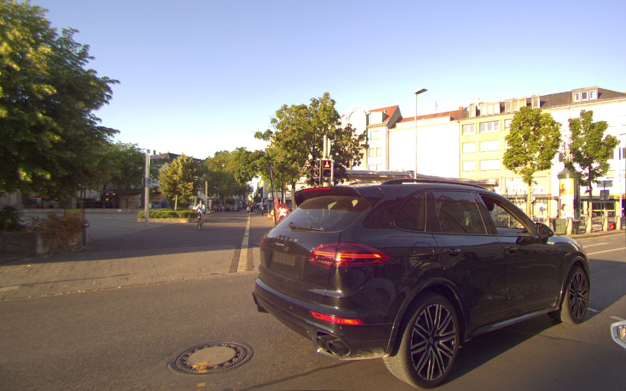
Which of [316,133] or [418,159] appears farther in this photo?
[418,159]

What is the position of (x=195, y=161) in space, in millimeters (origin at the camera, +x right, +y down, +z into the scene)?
(-12056, -3552, 32252)

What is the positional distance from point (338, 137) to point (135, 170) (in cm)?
4807

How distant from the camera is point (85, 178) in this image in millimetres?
11227

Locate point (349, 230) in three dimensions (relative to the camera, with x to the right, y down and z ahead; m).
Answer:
(0.26, 0.25, 2.48)

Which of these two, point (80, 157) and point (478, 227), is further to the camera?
point (80, 157)

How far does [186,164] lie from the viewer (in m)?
31.3

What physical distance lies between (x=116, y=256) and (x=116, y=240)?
477cm

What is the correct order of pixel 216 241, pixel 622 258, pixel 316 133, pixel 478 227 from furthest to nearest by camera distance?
pixel 316 133
pixel 216 241
pixel 622 258
pixel 478 227

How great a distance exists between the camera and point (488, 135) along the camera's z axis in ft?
181

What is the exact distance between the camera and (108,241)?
1309 cm

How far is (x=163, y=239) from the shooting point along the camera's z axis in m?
14.5

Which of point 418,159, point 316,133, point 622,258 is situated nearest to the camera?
point 622,258

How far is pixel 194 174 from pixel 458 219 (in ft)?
105

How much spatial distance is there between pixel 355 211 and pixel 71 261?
9420 mm

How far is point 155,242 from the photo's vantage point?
13095 mm

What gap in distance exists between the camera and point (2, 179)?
8634 millimetres

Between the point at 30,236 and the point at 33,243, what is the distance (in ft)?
0.78

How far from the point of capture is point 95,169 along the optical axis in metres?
10.8

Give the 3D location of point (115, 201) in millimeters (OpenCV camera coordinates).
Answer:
(-43425, 677, 69846)

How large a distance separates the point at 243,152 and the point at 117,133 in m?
14.9

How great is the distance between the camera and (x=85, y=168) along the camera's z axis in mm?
10182

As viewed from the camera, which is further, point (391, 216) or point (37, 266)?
point (37, 266)
